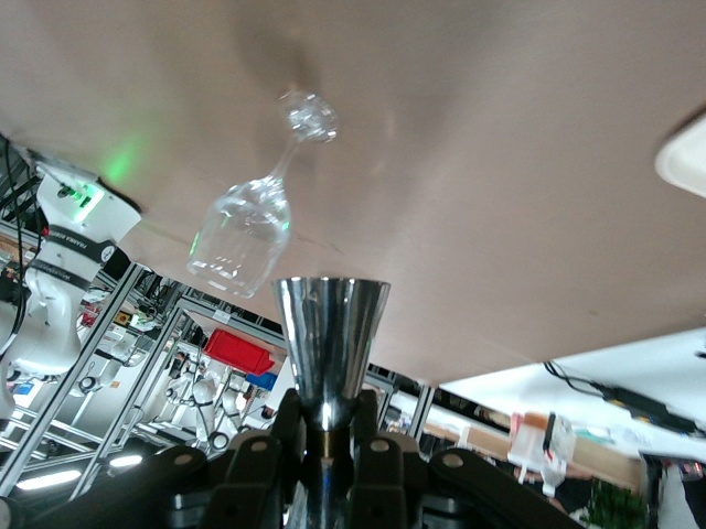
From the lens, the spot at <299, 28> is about 35 cm away.
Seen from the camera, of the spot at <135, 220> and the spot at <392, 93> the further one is the spot at <135, 220>.
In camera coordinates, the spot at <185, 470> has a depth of 11 cm.
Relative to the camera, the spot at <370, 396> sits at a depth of 15 cm.
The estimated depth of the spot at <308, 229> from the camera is 71 cm.
